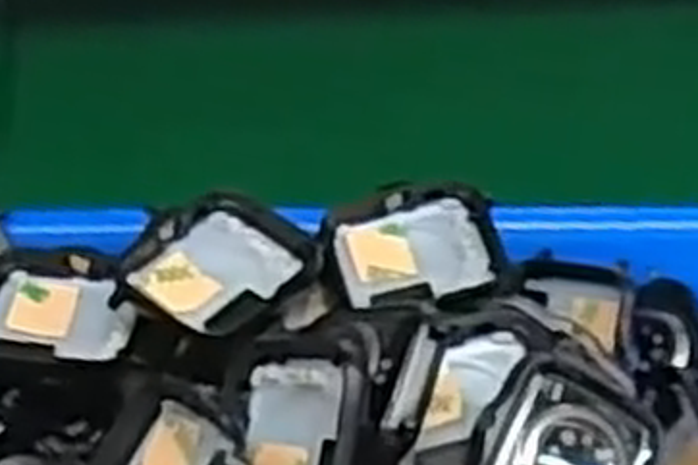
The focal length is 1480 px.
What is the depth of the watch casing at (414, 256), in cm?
37.6
